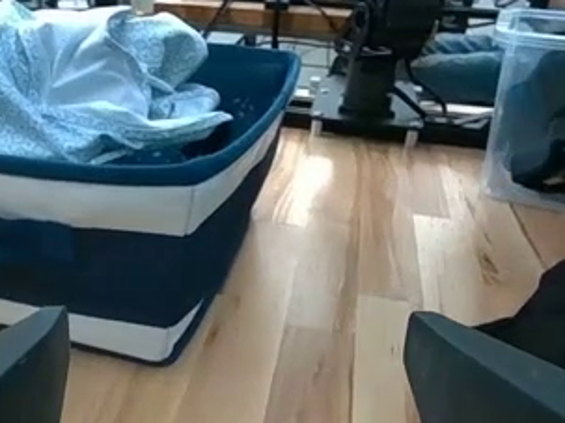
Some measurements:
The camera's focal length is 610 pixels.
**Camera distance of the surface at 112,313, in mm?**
Roughly 308 mm.

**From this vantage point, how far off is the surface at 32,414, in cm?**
Roughly 8.1 cm.

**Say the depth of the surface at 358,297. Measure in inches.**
Roughly 16.9 in.

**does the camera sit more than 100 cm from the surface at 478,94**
No.

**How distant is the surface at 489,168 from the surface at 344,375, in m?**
Roughly 0.325 m.

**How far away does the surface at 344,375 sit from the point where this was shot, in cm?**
Roughly 35.1 cm.

